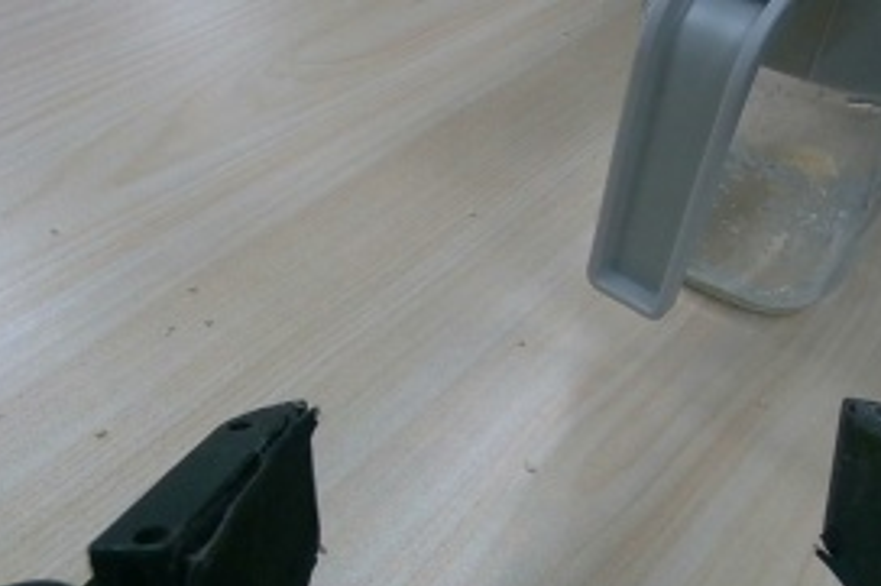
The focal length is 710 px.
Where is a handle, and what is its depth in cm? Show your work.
Position in the image: (707, 37)
Edge pixels: (624, 123), (724, 161)
Span in the image = √((724 - 624)² + (161 - 123)²) = 107 px
Actual span ≈ 2.1 cm
Distance from the camera = focal length · actual span / span in the image = 710 · 2.1 / 107 = 13.9 cm
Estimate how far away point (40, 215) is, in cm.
20.9
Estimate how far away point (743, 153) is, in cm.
16.8
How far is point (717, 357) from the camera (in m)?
0.191
